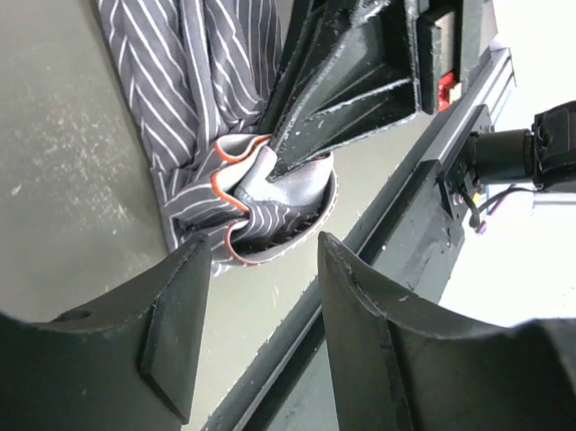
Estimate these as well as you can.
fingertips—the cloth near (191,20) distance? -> approximately 9.9 cm
